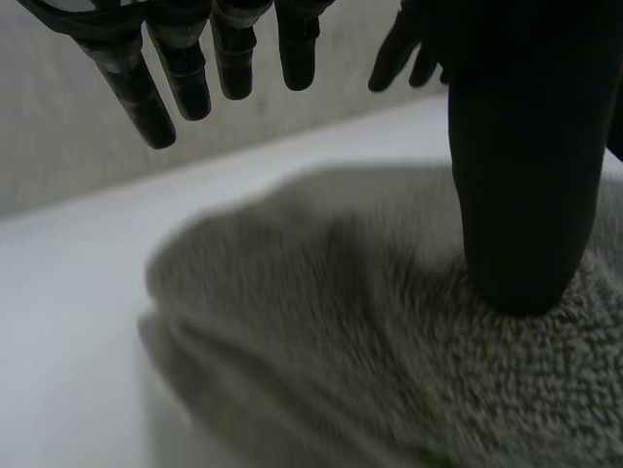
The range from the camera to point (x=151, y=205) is 494 mm.
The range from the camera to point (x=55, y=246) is 417 mm.
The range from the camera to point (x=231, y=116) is 686 mm.
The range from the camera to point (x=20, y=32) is 514 mm.
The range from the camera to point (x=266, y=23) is 667 mm.
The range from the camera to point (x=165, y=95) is 621 mm.
